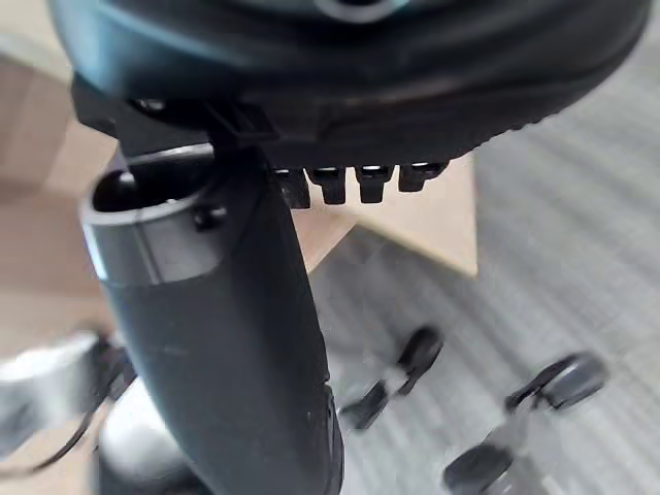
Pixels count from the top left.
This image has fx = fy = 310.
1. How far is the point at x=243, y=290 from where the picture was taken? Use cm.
about 5.3 centimetres
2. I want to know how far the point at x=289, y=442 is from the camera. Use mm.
about 69 millimetres
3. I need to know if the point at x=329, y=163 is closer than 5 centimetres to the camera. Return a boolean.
false
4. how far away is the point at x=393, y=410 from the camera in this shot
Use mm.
about 738 millimetres
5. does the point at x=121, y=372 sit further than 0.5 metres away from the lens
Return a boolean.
false
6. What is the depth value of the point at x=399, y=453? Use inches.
about 28.0 inches
